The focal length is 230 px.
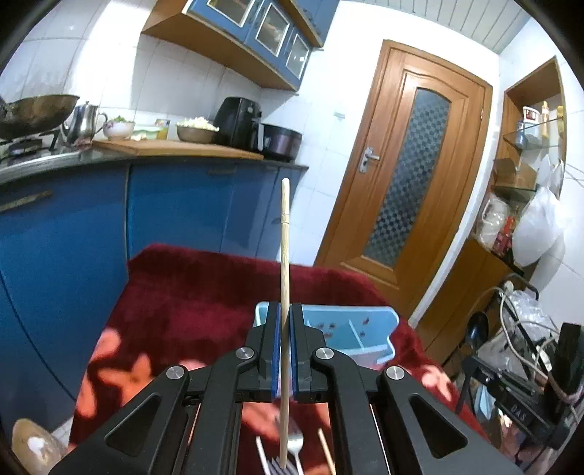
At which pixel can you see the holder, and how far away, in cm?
[350, 328], 28.6 cm

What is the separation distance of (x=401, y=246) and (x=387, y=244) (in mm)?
98

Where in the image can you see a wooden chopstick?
(285, 256)

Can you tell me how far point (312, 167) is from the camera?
148.0cm

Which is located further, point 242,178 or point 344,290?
point 242,178

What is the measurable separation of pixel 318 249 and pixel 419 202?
0.79 metres

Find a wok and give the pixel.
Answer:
(34, 111)

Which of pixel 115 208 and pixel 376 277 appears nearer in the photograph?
pixel 115 208

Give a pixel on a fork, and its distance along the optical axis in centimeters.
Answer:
(295,444), 17.4 centimeters

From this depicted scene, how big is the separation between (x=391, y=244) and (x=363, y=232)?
21.7 cm

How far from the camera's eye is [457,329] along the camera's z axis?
863mm

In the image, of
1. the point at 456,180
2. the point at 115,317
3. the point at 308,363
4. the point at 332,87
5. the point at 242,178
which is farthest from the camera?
the point at 332,87

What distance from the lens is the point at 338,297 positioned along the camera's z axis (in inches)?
18.75

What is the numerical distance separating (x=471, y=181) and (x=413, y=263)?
2.348ft

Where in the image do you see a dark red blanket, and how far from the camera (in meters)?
(189, 299), 0.344 meters

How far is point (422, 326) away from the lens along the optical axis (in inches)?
49.75

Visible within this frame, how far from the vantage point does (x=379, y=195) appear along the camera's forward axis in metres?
1.37

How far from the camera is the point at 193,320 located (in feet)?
1.01

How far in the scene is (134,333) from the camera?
24.6 cm

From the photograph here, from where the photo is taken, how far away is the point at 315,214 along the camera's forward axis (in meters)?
1.57

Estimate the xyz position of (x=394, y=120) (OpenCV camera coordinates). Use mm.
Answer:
(698, -843, 1168)

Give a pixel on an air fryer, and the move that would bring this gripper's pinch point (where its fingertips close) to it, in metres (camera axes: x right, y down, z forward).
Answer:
(236, 122), offset (-0.248, -0.666, 0.839)

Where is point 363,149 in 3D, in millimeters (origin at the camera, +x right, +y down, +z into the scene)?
(501, -657, 1310)
